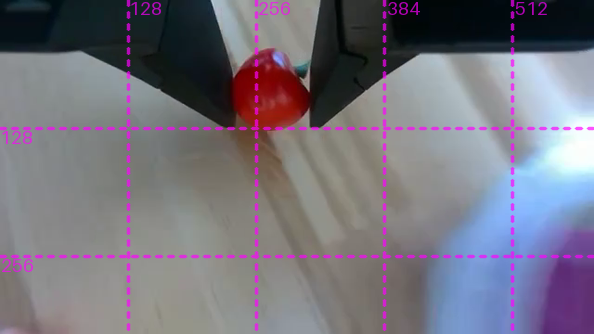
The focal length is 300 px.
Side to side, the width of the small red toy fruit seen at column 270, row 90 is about 2.2 cm.
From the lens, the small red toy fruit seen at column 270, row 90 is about 9.1 cm away.
